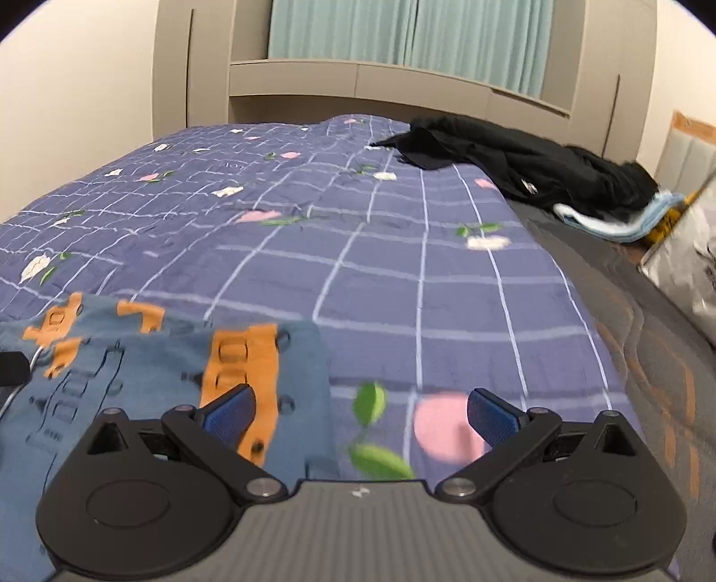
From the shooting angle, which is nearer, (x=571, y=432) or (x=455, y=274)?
(x=571, y=432)

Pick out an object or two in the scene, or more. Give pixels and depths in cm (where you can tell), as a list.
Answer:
- light blue folded cloth (615, 225): 60.6 cm
- pale bag (684, 268)

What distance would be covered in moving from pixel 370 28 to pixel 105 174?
1.836 meters

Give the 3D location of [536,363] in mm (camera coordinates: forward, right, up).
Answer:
(196, 115, -35)

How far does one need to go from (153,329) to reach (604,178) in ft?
2.858

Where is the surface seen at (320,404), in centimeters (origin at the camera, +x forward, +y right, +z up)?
(14.1, -1.8, -4.1)

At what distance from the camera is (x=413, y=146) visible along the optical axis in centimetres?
65.1

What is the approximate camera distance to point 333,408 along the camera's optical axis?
156 millimetres

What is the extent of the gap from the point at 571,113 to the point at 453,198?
159.5cm

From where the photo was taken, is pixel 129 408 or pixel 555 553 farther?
pixel 129 408

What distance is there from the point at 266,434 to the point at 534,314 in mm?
207

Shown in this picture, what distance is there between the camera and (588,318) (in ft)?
0.745

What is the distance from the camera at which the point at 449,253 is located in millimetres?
310

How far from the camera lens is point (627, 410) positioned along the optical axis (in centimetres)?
16.2

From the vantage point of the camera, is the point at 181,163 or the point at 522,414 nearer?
the point at 522,414

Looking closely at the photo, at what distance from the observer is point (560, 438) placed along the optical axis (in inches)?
2.87

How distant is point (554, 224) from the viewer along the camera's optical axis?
1.871 feet

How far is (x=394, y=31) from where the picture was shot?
1.491 meters
